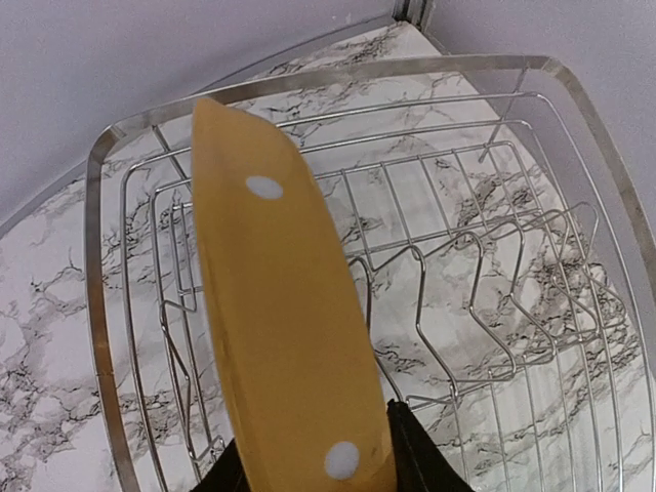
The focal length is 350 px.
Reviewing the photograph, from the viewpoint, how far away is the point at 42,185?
0.915ft

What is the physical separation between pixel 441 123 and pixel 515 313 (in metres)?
0.17

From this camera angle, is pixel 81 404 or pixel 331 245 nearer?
pixel 331 245

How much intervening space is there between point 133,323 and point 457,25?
1.421ft

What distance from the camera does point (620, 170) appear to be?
0.534 ft

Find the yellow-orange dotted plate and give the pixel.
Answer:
(277, 308)

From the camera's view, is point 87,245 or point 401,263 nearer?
point 87,245

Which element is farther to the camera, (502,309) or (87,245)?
(502,309)

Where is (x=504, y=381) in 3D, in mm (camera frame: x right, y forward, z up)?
(142, 232, -106)

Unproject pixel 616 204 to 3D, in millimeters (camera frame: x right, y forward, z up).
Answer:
(277, 248, 37)

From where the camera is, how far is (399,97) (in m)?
0.30

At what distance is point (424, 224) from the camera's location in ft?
0.87

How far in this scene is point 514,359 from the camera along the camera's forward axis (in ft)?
0.77

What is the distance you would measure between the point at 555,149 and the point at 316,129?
0.23 metres

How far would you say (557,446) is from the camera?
0.703ft

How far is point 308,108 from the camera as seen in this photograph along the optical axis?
0.971ft

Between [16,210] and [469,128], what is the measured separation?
45.8cm

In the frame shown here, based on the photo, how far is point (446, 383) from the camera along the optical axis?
0.765 feet
